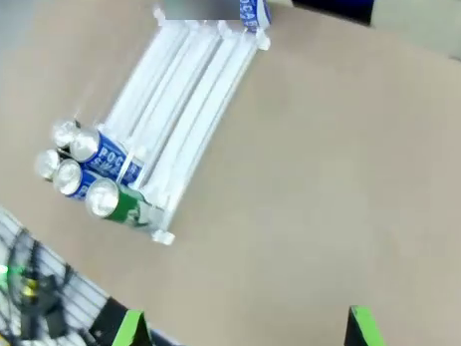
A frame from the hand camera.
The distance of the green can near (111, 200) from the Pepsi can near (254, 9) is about 14.7 inches.
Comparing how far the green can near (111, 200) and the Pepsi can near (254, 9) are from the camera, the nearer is the green can.
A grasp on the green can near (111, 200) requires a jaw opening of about 1.9 inches.
